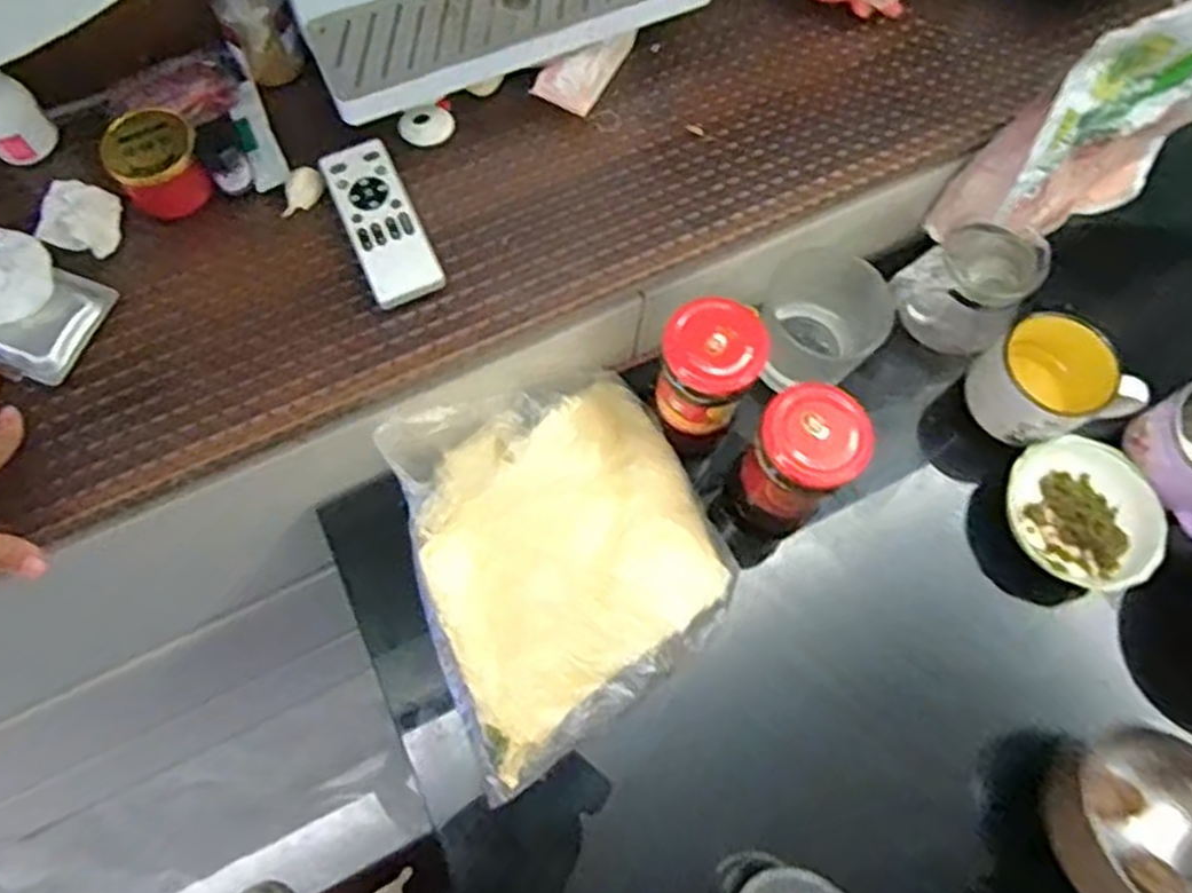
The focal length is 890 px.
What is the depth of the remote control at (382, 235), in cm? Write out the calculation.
Edge pixels: (350, 147), (415, 301)
Real size across the view ≈ 10.9 cm
Apparent size = sqrt((415 - 350)^2 + (301 - 147)^2) = 167 px
Depth = focal length * real size / apparent size = 890 * 10.9 / 167 = 58.1 cm
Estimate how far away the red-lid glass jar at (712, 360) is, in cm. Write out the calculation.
Edge pixels: (712, 296), (712, 438)
Real size across the view ≈ 9.6 cm
Apparent size = 438 - 296 = 142 px
Depth = focal length * real size / apparent size = 890 * 9.6 / 142 = 60.2 cm
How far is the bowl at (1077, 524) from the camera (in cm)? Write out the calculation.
Edge pixels: (1005, 517), (1167, 517)
Real size across the view ≈ 11.7 cm
Apparent size = 1167 - 1005 = 162 px
Depth = focal length * real size / apparent size = 890 * 11.7 / 162 = 64.3 cm
